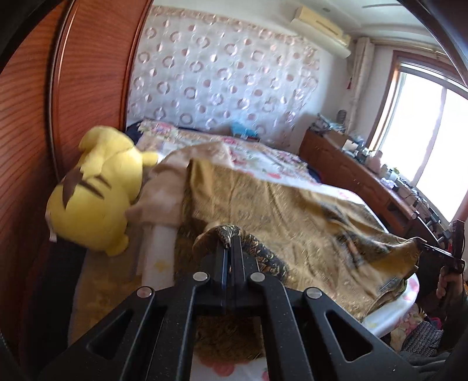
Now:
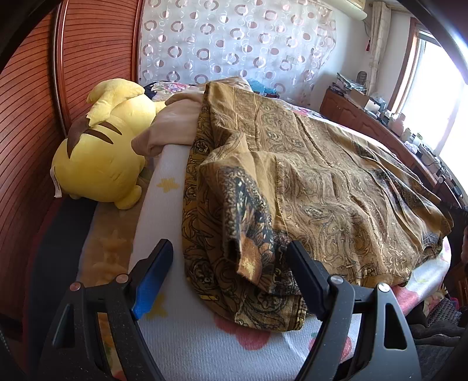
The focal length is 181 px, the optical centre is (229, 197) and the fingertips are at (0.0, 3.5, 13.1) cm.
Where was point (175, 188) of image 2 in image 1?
[167, 269]
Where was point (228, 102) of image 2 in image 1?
[207, 185]
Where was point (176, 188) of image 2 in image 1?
[167, 268]
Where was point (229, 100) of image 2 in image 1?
[208, 182]
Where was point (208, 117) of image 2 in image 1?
[190, 201]
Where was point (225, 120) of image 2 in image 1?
[203, 208]
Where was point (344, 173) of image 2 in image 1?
[305, 243]
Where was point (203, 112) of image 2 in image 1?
[186, 195]
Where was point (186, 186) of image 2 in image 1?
[176, 270]
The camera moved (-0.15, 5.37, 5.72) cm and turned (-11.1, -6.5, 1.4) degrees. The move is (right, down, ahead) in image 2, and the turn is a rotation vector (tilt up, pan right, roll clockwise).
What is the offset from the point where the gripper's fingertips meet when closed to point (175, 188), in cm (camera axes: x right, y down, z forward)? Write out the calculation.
Match in image 1: (167, 269)
Lens distortion: too large to triangulate
Estimated depth ≈ 14.8 cm
Right of the camera = (x − centre x) × depth / focal length = (175 − 229) × 14.8 / 181 = -4.4 cm
Down from the camera = (y − centre y) × depth / focal length = (188 − 197) × 14.8 / 181 = -0.7 cm
Offset = (right, down, depth) − fingertips = (-4.4, -0.7, 14.8) − (0.0, 3.5, 13.1) = (-4.4, -4.2, 1.7) cm
Between the fingers? no
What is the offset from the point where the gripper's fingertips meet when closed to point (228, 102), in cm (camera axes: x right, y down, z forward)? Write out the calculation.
Match in image 1: (207, 185)
Lens distortion: too large to triangulate
Estimated depth ≈ 22.1 cm
Right of the camera ≈ -0.1 cm
Down from the camera ≈ -12.8 cm
Offset = (right, down, depth) − fingertips = (-0.1, -12.8, 22.1) − (0.0, 3.5, 13.1) = (-0.1, -16.3, 9.0) cm
Between the fingers? no
